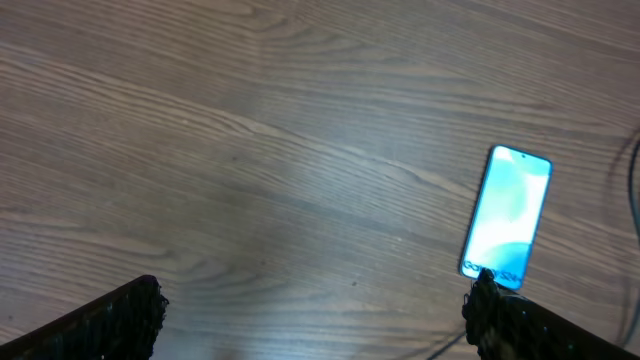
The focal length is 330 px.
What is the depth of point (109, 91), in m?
0.349
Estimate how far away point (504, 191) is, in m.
0.374
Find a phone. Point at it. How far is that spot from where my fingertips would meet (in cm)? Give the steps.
Where the fingertips would meet: at (317, 295), depth ~ 9.5 cm
Phone: at (503, 228), depth ~ 37.3 cm
Ahead = object depth - fingertip depth = 37.3 - 9.5 = 27.8 cm
Right of the fingertips ~ 21.2 cm
Down from the fingertips ~ 2.2 cm
Straight-line distance = sqrt(ahead**2 + right**2 + down**2) = sqrt(27.8**2 + 21.2**2 + 2.2**2) = 35.0 cm
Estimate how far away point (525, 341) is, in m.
0.073
